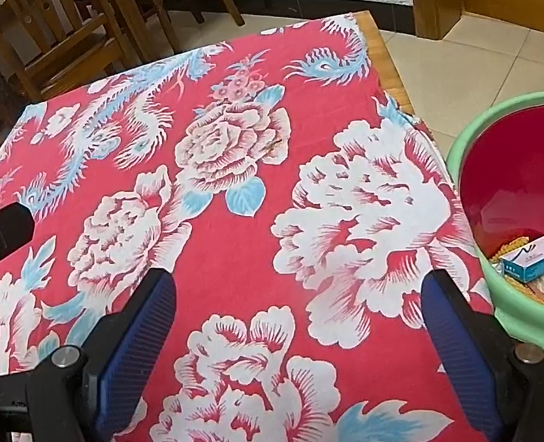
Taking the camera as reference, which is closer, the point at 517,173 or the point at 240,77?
the point at 517,173

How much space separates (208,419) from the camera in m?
0.204

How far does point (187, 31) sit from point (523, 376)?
7.330ft

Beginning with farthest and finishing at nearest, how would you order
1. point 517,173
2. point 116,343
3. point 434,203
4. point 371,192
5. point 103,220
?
point 517,173 > point 103,220 > point 371,192 > point 434,203 > point 116,343

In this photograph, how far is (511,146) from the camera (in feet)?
1.091

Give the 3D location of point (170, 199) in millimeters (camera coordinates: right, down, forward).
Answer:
(-84, -16, 323)

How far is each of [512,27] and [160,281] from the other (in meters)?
1.619

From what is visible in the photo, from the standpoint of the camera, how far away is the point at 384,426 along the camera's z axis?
0.176 meters

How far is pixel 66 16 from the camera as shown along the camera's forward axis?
969 mm

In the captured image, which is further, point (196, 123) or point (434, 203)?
point (196, 123)

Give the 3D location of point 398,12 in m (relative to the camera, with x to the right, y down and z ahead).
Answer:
(0.475, -0.781, 1.317)

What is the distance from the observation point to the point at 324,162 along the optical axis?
0.976 feet

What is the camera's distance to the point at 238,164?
1.065 feet

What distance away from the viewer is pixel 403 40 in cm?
133.8

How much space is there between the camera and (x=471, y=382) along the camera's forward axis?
7.7 cm

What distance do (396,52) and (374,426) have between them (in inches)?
54.68

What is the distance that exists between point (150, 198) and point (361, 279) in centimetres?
19.3

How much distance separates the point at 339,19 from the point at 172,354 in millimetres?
418

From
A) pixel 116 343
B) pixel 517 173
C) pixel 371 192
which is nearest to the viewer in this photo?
pixel 116 343

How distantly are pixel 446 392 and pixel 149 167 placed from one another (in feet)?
0.997

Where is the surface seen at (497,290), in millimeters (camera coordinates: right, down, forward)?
(143, 49, 227)

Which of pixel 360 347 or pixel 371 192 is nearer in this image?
pixel 360 347

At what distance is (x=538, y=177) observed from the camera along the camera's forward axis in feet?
1.180
